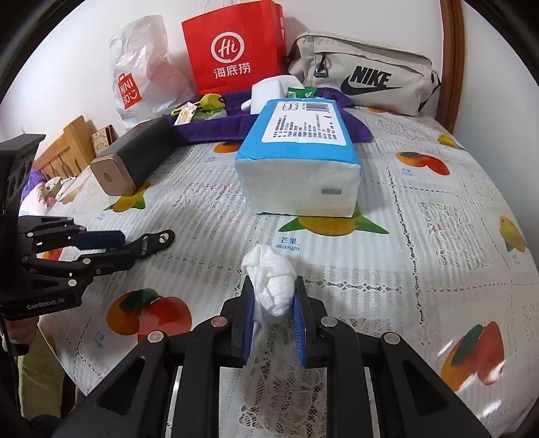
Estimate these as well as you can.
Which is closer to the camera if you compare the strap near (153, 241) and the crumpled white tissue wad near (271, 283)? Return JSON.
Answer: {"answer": "crumpled white tissue wad"}
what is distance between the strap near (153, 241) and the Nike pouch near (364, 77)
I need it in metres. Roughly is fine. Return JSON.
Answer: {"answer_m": 0.48}
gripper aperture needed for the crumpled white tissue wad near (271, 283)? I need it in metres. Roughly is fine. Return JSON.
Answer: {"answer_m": 0.02}
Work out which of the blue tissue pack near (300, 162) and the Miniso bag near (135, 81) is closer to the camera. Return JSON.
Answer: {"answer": "blue tissue pack"}
